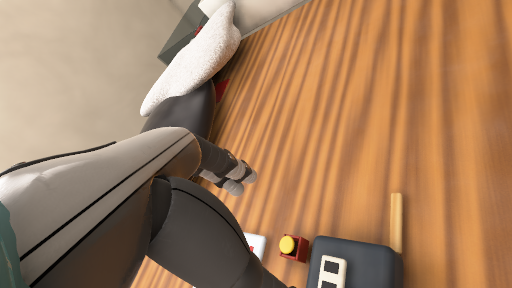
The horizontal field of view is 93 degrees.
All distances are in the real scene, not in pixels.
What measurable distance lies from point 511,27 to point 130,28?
7.043 ft

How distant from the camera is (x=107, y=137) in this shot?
5.486 feet

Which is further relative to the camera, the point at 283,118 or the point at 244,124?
the point at 244,124

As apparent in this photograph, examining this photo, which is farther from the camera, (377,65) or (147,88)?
(147,88)

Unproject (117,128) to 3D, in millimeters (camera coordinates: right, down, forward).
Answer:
(-987, -110, 1725)

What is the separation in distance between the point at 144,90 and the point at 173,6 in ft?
2.856

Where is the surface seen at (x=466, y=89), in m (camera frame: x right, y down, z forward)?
(0.308, -0.080, 0.355)

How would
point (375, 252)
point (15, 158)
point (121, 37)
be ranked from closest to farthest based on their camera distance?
1. point (375, 252)
2. point (15, 158)
3. point (121, 37)

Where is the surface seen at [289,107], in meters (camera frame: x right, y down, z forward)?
(0.082, -0.090, 0.595)

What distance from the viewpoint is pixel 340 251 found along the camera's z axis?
11.69 inches

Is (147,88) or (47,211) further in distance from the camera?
(147,88)

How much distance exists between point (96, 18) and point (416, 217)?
2.153 metres

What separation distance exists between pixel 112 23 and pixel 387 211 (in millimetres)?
2132

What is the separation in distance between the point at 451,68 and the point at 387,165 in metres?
0.189

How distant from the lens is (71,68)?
5.121 ft

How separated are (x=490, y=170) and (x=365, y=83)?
0.828ft

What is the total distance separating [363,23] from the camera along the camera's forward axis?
581 millimetres

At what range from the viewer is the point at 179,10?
2216 mm

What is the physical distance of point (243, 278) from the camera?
0.092 meters

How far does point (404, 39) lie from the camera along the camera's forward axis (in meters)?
0.476

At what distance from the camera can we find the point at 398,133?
15.18 inches

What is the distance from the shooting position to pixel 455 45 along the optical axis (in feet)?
1.317

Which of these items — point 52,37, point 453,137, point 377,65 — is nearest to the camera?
point 453,137
